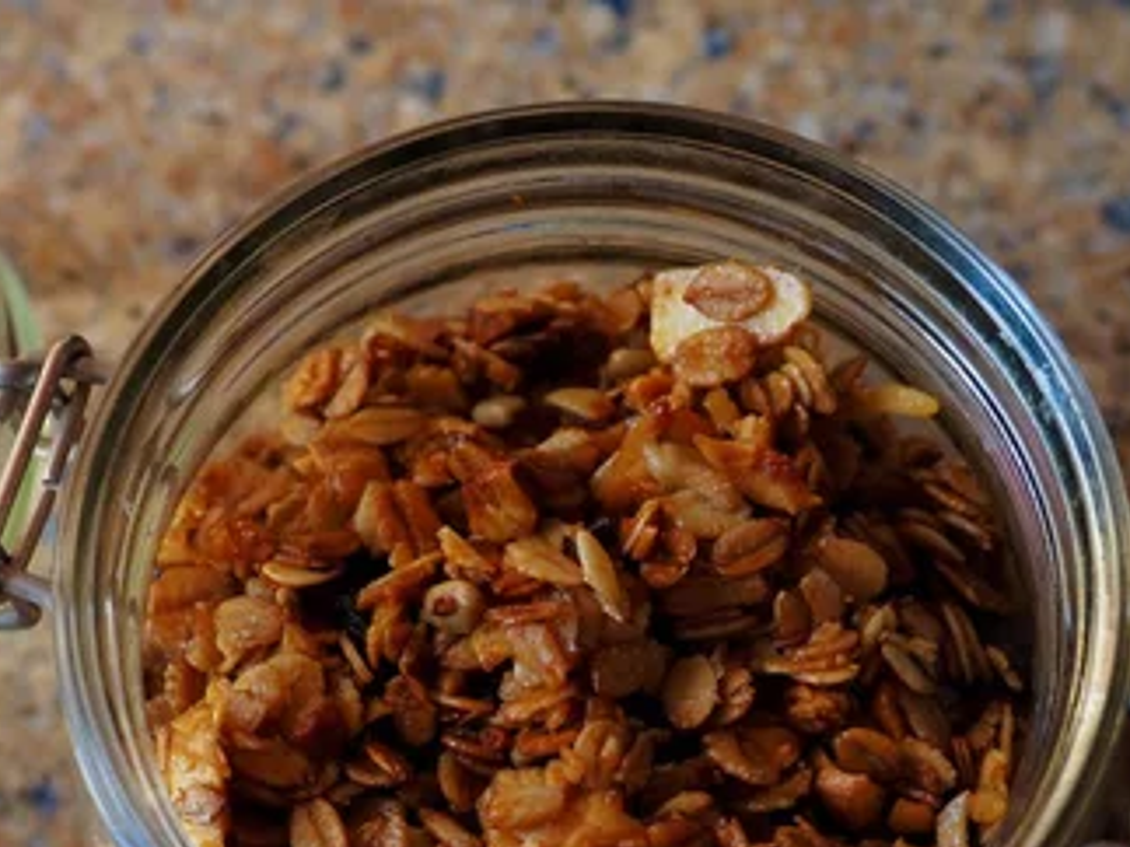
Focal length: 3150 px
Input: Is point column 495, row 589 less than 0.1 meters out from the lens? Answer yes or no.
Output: no
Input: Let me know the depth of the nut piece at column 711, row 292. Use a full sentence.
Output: Looking through the camera, the nut piece at column 711, row 292 is about 0.301 meters away.
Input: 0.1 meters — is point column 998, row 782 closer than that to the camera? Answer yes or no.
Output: no
